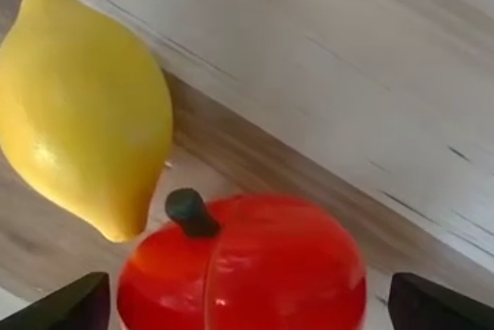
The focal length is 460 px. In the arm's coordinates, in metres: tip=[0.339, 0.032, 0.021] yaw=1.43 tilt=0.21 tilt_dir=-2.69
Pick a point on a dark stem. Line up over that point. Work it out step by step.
Dark stem: at (184, 206)
Where the gripper would land: (261, 296)
Offset right in the image ≈ -0.016 m
Offset up in the image ≈ 0.023 m
Image right, in the arm's axes = (cos(yaw), sin(yaw)) = (cos(1.43), sin(1.43)) = (0.140, 0.990)
Image up, in the arm's axes = (-sin(yaw), cos(yaw)) = (-0.990, 0.140)
Move = offset right * image right + offset up * image up = -0.016 * (0.140, 0.990) + 0.023 * (-0.990, 0.140) = (-0.025, -0.013) m
Target = tip + move = (0.339, 0.032) + (-0.025, -0.013) = (0.314, 0.019) m
Length of the move = sqrt((-0.025)^2 + (-0.013)^2) = 0.028 m
Lined up before the move (within 0.02 m)? 0.028 >= 0.02, so no
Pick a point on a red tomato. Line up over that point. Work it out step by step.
Red tomato: at (241, 298)
Where the gripper would land: (261, 296)
Offset right in the image ≈ -0.004 m
Offset up in the image ≈ 0.006 m
Image right, in the arm's axes = (cos(yaw), sin(yaw)) = (cos(1.43), sin(1.43)) = (0.140, 0.990)
Image up, in the arm's axes = (-sin(yaw), cos(yaw)) = (-0.990, 0.140)
Move = offset right * image right + offset up * image up = -0.004 * (0.140, 0.990) + 0.006 * (-0.990, 0.140) = (-0.006, -0.003) m
Target = tip + move = (0.339, 0.032) + (-0.006, -0.003) = (0.333, 0.029) m
Length of the move = sqrt((-0.006)^2 + (-0.003)^2) = 0.007 m
Lined up before the move (within 0.02 m)? 0.007 < 0.02, so yes
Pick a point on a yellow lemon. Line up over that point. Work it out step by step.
Yellow lemon: at (78, 87)
Where the gripper would land: (261, 296)
Offset right in the image ≈ -0.040 m
Offset up in the image ≈ 0.049 m
Image right, in the arm's axes = (cos(yaw), sin(yaw)) = (cos(1.43), sin(1.43)) = (0.140, 0.990)
Image up, in the arm's axes = (-sin(yaw), cos(yaw)) = (-0.990, 0.140)
Move = offset right * image right + offset up * image up = -0.040 * (0.140, 0.990) + 0.049 * (-0.990, 0.140) = (-0.054, -0.033) m
Target = tip + move = (0.339, 0.032) + (-0.054, -0.033) = (0.285, -0.001) m
Length of the move = sqrt((-0.054)^2 + (-0.033)^2) = 0.063 m
Lined up before the move (within 0.02 m)? 0.063 >= 0.02, so no
